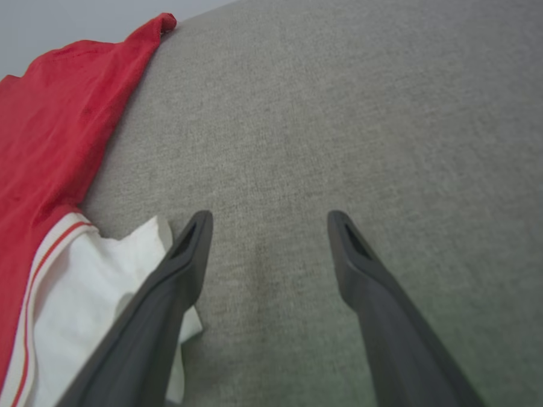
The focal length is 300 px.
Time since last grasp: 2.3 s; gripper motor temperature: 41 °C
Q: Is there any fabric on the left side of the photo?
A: Yes, there is
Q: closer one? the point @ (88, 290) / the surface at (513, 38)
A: the point @ (88, 290)
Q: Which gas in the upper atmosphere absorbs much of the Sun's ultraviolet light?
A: Ozone absorbs much of the Sun's ultraviolet light.
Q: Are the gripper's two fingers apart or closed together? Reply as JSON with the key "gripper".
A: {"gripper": "apart"}
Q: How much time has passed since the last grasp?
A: It has been 2.3 seconds since the last grasp.
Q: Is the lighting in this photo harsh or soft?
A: Soft and fairly dim
